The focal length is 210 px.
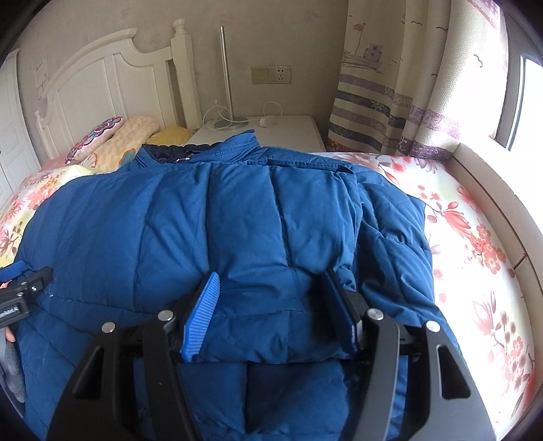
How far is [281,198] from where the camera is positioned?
13.3 centimetres

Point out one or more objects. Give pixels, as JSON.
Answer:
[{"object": "floral bed", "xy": [474, 237]}]

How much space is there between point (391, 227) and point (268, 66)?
2.918 feet

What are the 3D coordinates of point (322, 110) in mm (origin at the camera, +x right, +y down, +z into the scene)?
(238, -517, 837)

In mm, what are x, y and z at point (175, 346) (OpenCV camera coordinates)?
(-34, 44, 60)

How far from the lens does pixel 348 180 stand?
15.2cm

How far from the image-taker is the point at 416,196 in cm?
22.7

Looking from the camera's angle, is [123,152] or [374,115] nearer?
[374,115]

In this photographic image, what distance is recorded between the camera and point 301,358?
0.084 m

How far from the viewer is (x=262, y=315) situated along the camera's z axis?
9.9cm

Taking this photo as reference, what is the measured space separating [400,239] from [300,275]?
0.080 m

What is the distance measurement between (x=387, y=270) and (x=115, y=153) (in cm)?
90.2

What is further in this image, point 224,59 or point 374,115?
point 224,59

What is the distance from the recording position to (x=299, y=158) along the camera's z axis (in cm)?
22.2

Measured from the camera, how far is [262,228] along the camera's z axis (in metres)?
0.121

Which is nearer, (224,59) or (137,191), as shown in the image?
(137,191)

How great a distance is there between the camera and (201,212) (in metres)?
0.131

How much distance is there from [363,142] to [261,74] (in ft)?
1.752
